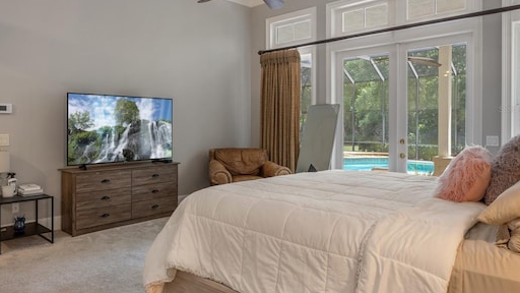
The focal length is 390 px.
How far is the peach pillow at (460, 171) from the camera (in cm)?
200.0
